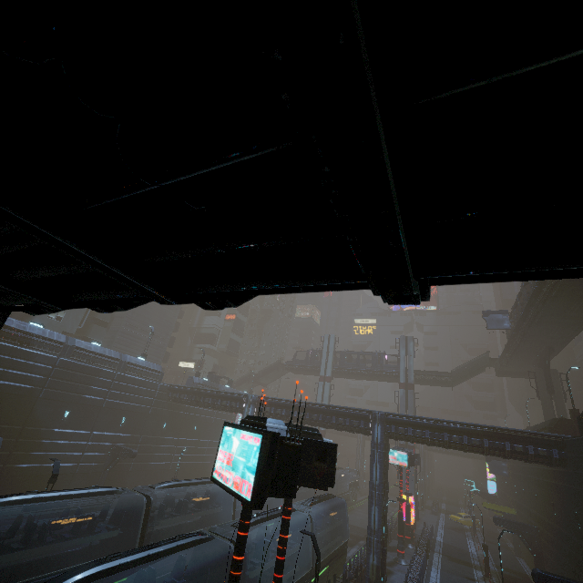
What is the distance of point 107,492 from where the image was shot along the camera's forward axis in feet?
48.8

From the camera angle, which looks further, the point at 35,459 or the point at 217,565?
the point at 35,459

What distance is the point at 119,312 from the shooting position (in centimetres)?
4578

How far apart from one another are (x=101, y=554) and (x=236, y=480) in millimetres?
15467

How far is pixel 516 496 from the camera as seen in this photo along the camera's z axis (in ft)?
123

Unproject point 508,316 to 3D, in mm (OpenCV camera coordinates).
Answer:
(26692, 3078, 35812)

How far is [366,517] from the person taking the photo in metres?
45.8

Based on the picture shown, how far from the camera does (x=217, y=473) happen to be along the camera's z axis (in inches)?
314

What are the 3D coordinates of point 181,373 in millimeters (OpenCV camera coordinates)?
(-27230, 20225, 72312)

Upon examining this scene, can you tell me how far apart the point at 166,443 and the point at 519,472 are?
140 ft

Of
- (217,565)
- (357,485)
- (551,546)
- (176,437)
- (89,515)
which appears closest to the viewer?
(217,565)

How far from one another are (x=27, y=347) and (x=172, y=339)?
101ft

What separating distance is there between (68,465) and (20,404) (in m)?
7.60

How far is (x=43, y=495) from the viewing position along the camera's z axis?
12531 mm

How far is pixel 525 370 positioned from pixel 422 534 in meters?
28.0

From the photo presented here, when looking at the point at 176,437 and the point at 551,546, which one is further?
the point at 176,437

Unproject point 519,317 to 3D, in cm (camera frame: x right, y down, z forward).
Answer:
(2438, 277, 3114)

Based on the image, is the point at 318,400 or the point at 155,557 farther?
the point at 318,400

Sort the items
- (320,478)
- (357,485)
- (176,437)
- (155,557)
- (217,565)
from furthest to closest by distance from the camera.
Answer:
(357,485) → (176,437) → (217,565) → (155,557) → (320,478)

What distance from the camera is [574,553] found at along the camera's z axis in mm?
20047

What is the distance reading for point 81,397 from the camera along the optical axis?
28734 millimetres

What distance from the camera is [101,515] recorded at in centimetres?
1543

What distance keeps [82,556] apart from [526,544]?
121 ft
